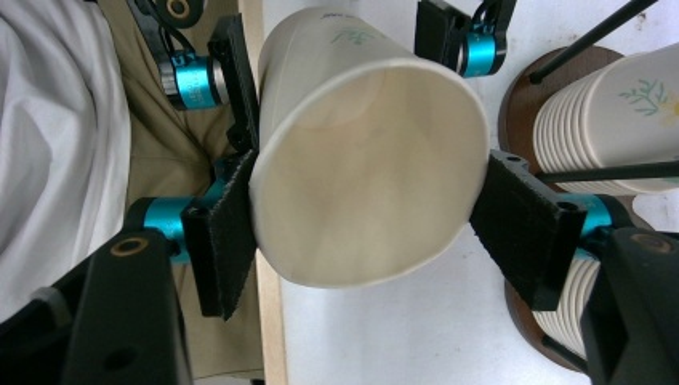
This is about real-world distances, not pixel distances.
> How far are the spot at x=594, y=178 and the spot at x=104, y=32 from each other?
391 millimetres
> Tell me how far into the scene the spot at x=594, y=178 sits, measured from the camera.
172 millimetres
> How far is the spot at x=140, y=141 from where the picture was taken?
299 millimetres
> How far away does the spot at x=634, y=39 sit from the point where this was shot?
235 millimetres
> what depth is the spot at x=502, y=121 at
226 millimetres
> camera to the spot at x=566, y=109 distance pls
191 millimetres
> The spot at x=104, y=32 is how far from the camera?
311 millimetres
